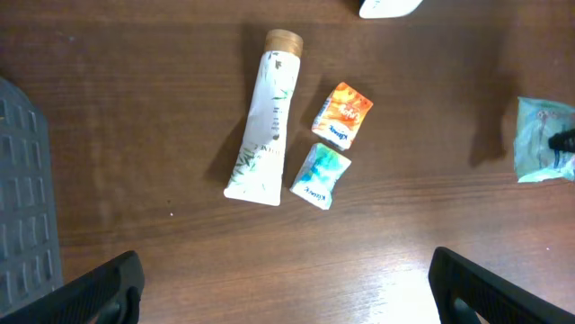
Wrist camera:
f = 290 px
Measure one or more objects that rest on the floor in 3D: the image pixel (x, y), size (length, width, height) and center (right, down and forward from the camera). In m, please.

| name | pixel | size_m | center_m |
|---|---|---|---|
| white tapered bottle | [256, 175] | [0.207, 0.063, 0.049] | [-0.026, -0.054, 0.364] |
| orange and white packet | [342, 113] | [0.077, 0.055, 0.030] | [0.070, -0.060, 0.395] |

